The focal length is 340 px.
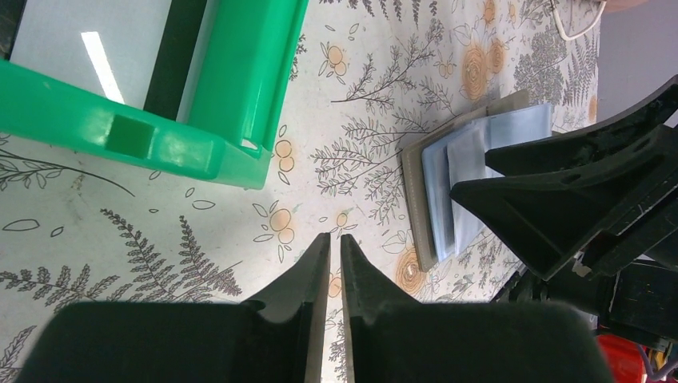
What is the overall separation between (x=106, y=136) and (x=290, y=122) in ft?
0.390

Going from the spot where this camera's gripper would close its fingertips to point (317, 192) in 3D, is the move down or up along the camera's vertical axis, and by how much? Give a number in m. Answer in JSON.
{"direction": "up", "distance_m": 0.020}

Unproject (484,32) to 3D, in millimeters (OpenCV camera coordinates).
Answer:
(121, -138, 288)

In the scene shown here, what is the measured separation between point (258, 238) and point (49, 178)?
0.085m

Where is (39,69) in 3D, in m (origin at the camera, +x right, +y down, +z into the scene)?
(-0.095, -0.040, 0.107)

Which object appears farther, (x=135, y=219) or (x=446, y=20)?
(x=446, y=20)

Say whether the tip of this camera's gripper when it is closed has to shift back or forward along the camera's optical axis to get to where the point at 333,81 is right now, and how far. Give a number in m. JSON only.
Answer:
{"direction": "forward", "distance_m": 0.041}

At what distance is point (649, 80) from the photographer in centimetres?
51.8

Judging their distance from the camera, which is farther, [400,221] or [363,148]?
[400,221]

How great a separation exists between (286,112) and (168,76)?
58mm

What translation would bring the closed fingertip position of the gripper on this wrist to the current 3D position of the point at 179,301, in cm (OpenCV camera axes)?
(-6.9, 2.8, 0.0)

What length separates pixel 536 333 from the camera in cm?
3.1

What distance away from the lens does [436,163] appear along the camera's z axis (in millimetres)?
242

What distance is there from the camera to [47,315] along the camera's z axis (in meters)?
0.120

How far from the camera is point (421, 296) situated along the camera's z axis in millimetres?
274

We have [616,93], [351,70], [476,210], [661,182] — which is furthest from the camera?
[616,93]

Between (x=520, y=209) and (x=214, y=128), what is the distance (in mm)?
181

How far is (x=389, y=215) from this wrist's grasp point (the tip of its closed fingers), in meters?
0.094

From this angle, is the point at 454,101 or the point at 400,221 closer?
the point at 400,221

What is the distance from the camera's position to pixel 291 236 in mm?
184

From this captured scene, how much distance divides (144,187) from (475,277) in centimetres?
29.8

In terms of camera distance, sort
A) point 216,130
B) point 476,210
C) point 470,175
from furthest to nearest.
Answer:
1. point 470,175
2. point 476,210
3. point 216,130

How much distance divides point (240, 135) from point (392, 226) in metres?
0.151

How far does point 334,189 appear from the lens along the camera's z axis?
20.0 centimetres

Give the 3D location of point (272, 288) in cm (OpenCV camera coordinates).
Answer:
(-1.7, 2.3, 8.6)

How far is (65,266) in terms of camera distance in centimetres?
12.2

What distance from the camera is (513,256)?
1.278 feet
